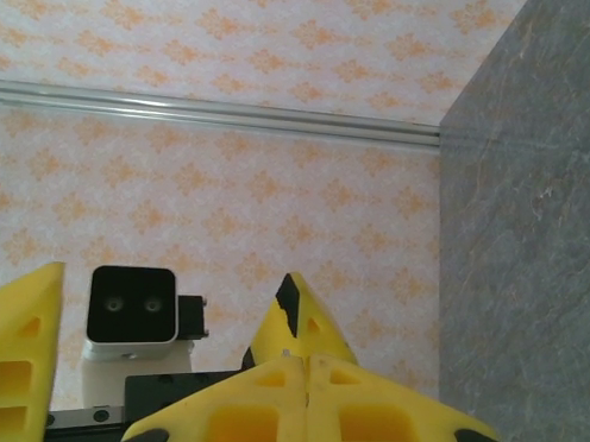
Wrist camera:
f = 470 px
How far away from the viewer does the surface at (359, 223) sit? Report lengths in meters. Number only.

0.767

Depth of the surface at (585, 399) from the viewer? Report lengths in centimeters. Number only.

32.7

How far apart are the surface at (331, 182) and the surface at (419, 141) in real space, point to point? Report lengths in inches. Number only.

6.5

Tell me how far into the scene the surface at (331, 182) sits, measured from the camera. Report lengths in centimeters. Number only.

78.4

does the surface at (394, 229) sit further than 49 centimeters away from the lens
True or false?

true

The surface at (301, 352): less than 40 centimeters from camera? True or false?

true

